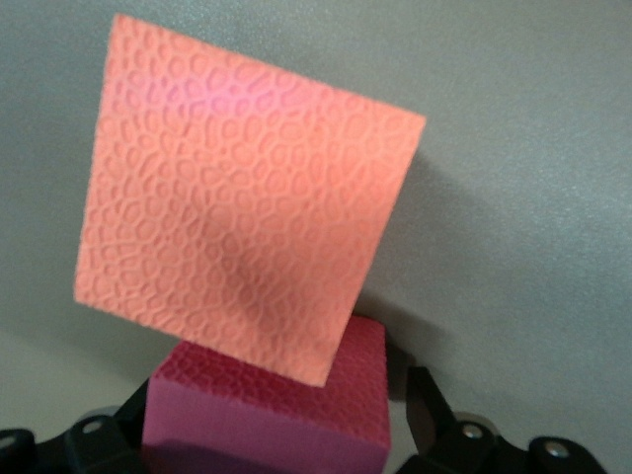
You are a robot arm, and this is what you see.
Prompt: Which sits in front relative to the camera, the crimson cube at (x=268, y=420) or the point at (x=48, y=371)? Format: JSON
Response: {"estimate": "crimson cube at (x=268, y=420)"}

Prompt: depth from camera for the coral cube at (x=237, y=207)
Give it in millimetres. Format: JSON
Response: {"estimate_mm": 74}

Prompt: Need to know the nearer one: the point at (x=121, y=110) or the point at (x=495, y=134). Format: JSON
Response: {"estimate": "point at (x=121, y=110)"}

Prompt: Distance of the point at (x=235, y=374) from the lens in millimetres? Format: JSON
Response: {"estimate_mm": 95}

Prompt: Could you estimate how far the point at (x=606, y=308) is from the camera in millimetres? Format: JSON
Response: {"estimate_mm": 133}

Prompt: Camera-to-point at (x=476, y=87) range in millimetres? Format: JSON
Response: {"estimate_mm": 119}

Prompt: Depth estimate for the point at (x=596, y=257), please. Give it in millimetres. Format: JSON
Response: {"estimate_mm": 129}

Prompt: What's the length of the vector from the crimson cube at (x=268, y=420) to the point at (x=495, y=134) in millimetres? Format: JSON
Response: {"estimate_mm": 108}

